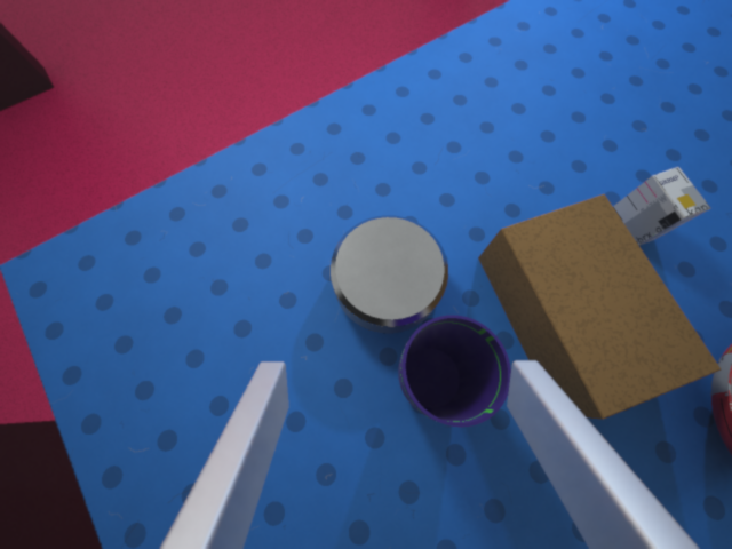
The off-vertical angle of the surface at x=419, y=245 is 90°.
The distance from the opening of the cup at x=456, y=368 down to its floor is 7.8 centimetres.
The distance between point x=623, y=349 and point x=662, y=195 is 12.3 centimetres.
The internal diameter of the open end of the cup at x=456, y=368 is 5.2 centimetres.
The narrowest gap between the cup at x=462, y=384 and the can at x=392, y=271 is 1.3 centimetres.
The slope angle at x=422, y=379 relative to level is 0°.
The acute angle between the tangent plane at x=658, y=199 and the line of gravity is 0°.
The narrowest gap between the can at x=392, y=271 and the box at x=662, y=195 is 15.7 centimetres.
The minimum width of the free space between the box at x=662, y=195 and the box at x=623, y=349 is 4.2 centimetres.
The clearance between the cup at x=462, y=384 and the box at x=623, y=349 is 4.8 centimetres.
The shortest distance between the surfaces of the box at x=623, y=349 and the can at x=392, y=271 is 3.5 centimetres.
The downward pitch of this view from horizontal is 71°.
